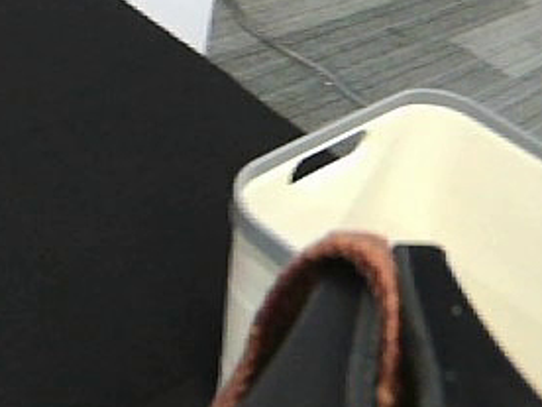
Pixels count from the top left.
1. Depth estimate for the towel @ (370, 266), please.
Options: 109 millimetres | 56 millimetres | 411 millimetres | 211 millimetres
109 millimetres
2. So how far away from us is the spot at (162, 130) in this picture?
Options: 4529 millimetres | 1011 millimetres | 2140 millimetres
1011 millimetres
3. Is it more than 420 millimetres from the camera to the spot at (42, 87)?
Options: Yes | No
Yes
4. Judging from the image, how far is the spot at (63, 329) from the towel @ (370, 266)?
Options: 708 millimetres | 351 millimetres
708 millimetres
